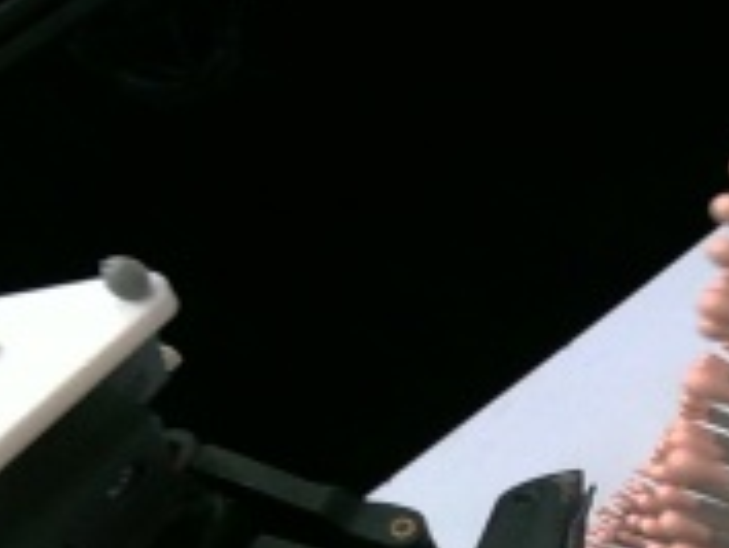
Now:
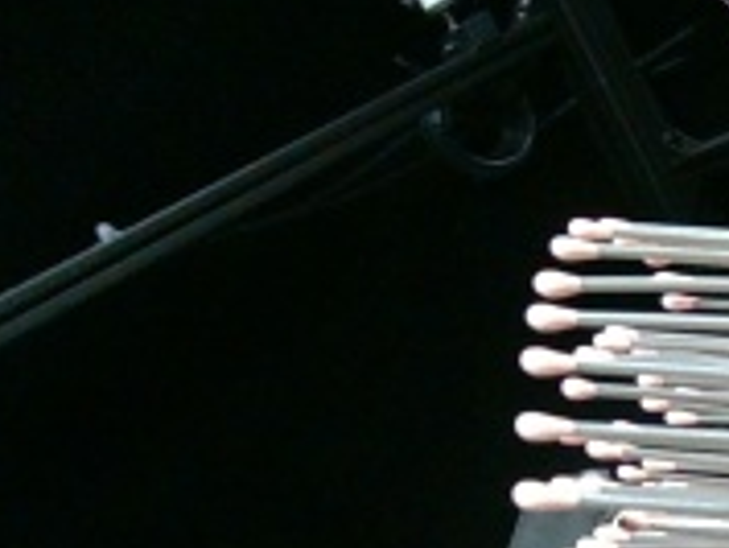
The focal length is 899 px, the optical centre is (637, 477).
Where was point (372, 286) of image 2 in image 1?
out of view
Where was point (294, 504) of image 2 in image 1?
[572, 98]
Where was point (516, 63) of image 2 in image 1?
out of view
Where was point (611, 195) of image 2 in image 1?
out of view
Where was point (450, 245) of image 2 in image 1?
out of view
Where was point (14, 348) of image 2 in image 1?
out of view
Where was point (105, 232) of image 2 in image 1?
out of view
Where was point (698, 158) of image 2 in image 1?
out of view
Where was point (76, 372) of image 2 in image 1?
out of view
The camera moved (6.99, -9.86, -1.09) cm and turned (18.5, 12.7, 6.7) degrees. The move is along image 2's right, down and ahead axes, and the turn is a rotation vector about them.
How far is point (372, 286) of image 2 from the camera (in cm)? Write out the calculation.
In image 1: out of view, so can't triangulate
Estimated depth ≈ 108.1 cm
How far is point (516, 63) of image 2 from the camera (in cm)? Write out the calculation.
In image 1: out of view, so can't triangulate
Estimated depth ≈ 114.3 cm
